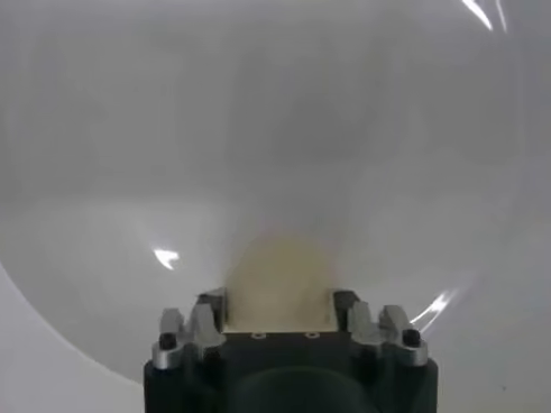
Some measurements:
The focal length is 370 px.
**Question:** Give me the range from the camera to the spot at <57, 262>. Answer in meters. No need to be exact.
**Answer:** 0.22m, roughly.

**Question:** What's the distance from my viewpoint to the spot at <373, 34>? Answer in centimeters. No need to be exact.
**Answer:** The spot at <373, 34> sits about 22cm away.

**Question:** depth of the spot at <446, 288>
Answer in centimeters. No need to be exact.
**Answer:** 25cm from the camera.

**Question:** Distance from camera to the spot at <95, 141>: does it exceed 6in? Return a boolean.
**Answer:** true

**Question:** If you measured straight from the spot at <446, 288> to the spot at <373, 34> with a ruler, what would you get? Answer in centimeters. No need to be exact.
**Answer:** Close to 17cm.

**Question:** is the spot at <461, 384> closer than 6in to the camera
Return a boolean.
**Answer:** false

